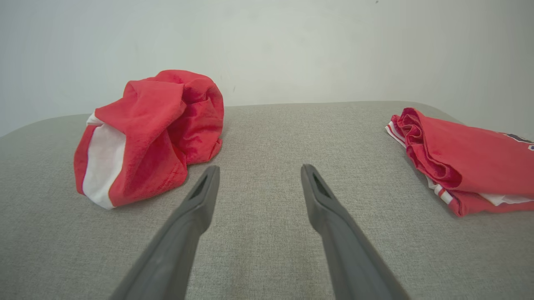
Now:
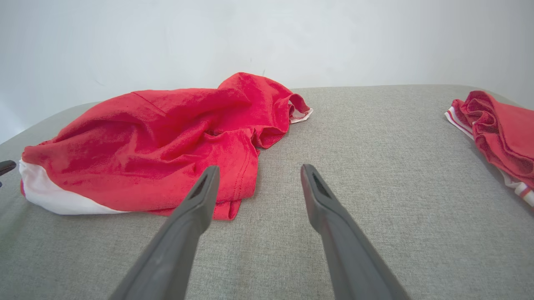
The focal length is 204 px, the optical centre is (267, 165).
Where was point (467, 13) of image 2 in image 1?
[411, 38]
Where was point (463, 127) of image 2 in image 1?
[400, 139]
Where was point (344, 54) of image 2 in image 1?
[307, 73]
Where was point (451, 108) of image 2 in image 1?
[390, 122]
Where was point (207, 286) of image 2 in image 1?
hidden
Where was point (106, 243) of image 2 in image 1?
[66, 256]
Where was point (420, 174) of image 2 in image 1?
[358, 180]
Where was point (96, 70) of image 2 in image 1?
[63, 84]
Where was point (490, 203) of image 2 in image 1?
[414, 202]
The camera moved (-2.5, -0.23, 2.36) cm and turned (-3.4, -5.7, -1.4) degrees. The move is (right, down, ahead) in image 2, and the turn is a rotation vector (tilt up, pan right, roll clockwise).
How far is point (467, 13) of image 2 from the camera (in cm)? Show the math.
Same point in image 1: (411, 38)
Lens distortion: too large to triangulate
Depth by eye ≈ 43.2 cm
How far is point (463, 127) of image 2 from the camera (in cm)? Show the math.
Same point in image 1: (400, 139)
Lens distortion: too large to triangulate
Depth by eye ≈ 25.0 cm
